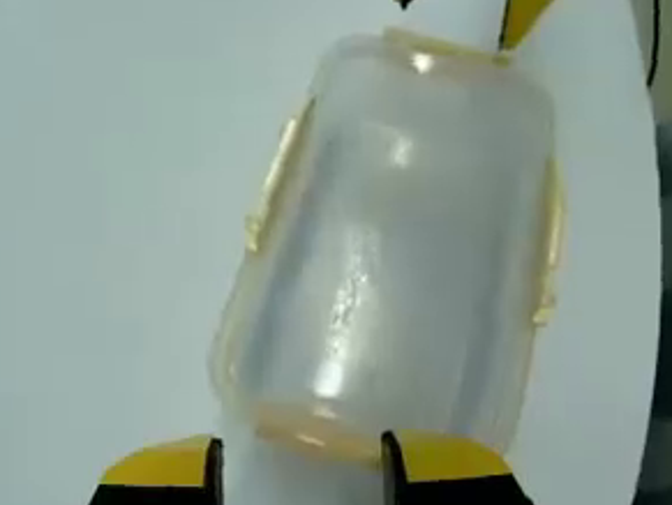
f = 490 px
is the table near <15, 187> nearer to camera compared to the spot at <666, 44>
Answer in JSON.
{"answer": true}

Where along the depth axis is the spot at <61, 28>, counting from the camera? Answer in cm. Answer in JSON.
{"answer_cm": 31.2}

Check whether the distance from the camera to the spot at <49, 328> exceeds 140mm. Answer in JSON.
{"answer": true}

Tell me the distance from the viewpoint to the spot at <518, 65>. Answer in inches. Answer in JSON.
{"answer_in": 11.6}

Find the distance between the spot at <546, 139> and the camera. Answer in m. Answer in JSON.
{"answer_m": 0.276}

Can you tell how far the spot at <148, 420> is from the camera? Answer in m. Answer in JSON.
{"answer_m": 0.220}

